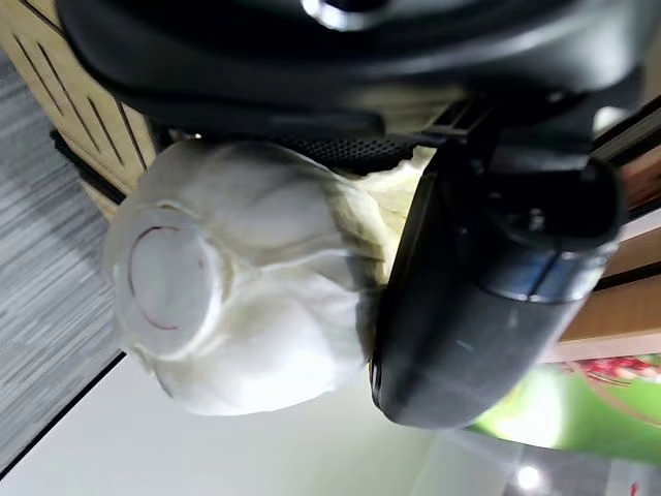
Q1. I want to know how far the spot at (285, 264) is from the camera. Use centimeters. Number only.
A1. 6.8

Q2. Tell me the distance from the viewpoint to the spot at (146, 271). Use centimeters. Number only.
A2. 7.4

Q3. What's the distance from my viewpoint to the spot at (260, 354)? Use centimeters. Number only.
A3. 6.7

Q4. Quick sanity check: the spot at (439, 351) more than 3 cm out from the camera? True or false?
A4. true

